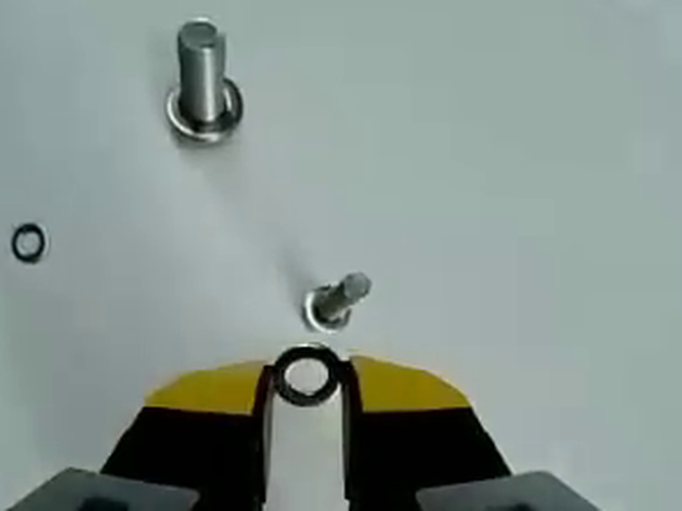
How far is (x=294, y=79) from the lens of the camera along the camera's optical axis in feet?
0.799

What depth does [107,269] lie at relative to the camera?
0.198 m

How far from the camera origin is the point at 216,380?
0.346 ft

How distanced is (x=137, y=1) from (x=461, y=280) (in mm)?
236

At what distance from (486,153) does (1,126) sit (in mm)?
262

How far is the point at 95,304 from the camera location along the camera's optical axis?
192 mm

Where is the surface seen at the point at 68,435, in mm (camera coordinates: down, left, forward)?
(84, 111, 175)

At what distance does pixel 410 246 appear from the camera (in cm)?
23.3

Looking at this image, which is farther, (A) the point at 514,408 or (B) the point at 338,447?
(A) the point at 514,408

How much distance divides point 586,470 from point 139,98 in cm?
30.6

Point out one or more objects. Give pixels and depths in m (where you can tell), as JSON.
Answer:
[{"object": "washer", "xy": [308, 378]}, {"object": "spare ring", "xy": [28, 246]}, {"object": "threaded stud", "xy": [338, 299], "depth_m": 0.169}, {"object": "table", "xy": [556, 10], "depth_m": 0.312}, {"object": "large bolt", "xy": [202, 82], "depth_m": 0.181}]

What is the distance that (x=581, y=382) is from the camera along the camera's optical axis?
0.768ft

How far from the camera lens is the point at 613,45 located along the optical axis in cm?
31.8

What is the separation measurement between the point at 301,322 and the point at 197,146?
9.6 centimetres

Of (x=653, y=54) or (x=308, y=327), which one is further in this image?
(x=653, y=54)

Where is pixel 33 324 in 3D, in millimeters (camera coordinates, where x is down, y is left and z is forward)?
(37, 132, 183)

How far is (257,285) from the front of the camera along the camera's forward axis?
21.1 centimetres

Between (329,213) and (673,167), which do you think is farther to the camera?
(673,167)
